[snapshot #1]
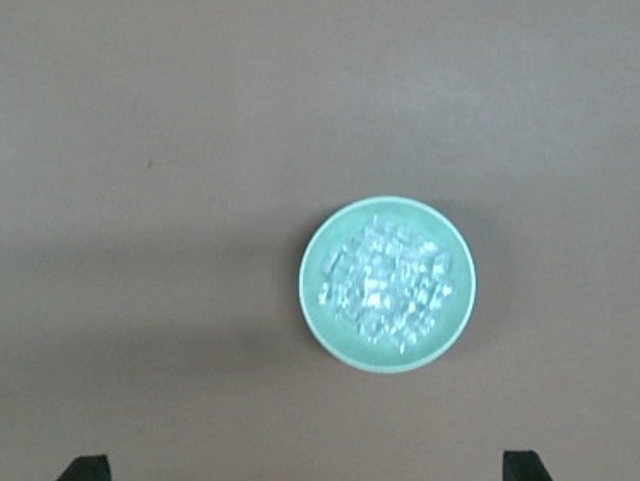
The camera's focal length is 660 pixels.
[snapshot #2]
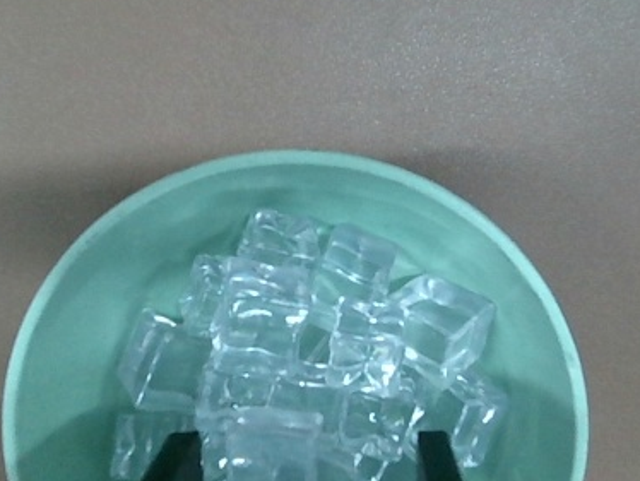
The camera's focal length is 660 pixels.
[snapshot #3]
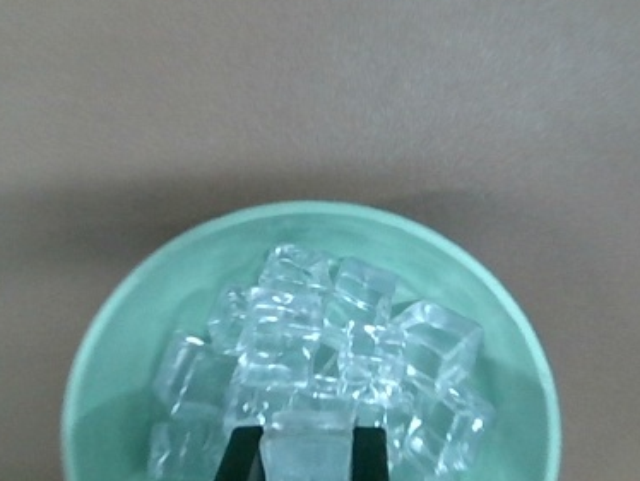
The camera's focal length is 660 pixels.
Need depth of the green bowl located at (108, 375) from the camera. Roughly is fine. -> 19 centimeters
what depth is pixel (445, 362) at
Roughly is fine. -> 21 centimeters
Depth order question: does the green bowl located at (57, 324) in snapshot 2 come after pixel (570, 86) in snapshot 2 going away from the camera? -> No
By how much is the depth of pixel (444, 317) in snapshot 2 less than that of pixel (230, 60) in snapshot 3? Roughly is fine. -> 4 centimeters
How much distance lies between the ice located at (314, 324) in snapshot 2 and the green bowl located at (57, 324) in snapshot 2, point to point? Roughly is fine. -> 6 centimeters
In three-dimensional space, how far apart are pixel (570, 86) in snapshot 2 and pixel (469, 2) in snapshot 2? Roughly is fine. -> 4 centimeters
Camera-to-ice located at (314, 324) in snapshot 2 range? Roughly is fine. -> 18 centimeters
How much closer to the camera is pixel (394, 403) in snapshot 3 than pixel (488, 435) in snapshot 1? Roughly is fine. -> 36 centimeters
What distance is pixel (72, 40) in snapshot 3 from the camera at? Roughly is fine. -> 22 centimeters
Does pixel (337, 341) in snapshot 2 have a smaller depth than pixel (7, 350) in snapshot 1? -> Yes
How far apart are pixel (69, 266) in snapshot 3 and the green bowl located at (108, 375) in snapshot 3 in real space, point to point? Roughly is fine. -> 6 centimeters
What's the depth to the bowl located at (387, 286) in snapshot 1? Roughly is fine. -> 53 centimeters
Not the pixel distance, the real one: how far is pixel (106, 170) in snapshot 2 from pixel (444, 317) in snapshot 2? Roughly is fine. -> 11 centimeters
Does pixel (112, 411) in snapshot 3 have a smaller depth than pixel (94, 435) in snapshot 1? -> Yes
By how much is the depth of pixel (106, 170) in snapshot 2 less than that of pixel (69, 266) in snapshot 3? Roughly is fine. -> 3 centimeters
